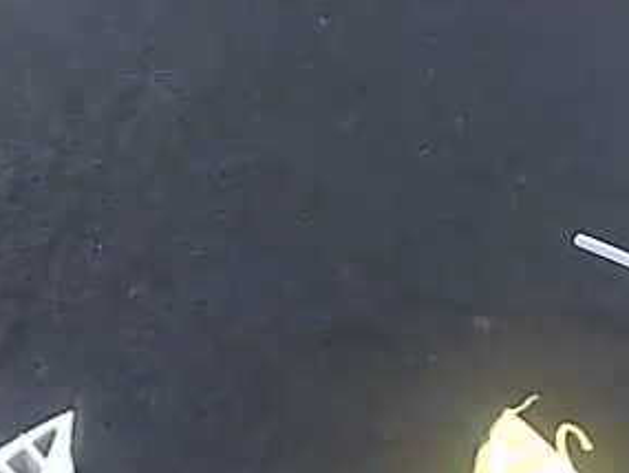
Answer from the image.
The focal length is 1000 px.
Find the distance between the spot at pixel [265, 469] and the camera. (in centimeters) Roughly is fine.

22 centimeters

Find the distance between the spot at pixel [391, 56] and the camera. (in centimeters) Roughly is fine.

33 centimeters

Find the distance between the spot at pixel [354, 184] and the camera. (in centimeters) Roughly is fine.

28 centimeters

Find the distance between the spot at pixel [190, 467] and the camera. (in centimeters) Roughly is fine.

21 centimeters

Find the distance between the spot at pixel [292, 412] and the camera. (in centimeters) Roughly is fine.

23 centimeters

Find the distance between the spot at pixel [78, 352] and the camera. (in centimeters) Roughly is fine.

23 centimeters

